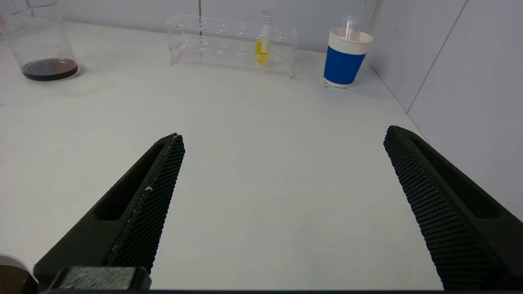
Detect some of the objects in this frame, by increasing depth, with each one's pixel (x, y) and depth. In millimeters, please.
- clear beaker: [34, 32], 366 mm
- blue paper cup: [345, 56], 465 mm

